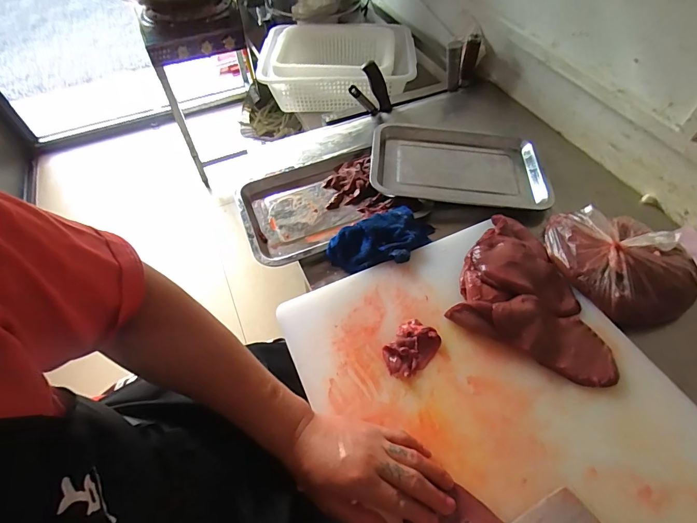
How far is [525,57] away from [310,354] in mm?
746

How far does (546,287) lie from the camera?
0.515m

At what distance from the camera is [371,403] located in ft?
1.492

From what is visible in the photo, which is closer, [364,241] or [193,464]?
[193,464]

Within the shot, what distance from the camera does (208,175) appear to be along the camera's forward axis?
1.757 meters

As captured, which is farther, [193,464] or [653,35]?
[653,35]

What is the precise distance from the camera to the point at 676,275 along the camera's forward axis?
50.3cm

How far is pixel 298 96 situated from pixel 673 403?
90.6cm

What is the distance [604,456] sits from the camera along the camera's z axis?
409 millimetres

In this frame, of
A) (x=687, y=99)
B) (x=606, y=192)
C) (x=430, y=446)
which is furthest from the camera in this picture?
(x=606, y=192)

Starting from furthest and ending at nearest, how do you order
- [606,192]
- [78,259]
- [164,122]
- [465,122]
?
[164,122]
[465,122]
[606,192]
[78,259]

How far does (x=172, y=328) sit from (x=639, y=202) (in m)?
0.750

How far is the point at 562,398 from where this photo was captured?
0.444m

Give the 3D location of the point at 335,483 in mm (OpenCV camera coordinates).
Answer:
(-12, 208, 358)

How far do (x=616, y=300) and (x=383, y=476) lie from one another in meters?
0.379

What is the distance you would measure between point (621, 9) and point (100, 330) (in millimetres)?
837

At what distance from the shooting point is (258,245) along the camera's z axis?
59.9 centimetres

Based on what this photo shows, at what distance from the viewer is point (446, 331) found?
504 mm

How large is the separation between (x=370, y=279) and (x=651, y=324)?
0.380m

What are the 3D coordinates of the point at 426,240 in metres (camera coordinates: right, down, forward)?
(0.122, -0.033, 0.599)

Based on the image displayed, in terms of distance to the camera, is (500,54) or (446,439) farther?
(500,54)

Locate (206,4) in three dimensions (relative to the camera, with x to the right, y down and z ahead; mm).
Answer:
(-503, -910, 1353)

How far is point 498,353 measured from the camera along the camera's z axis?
475 millimetres
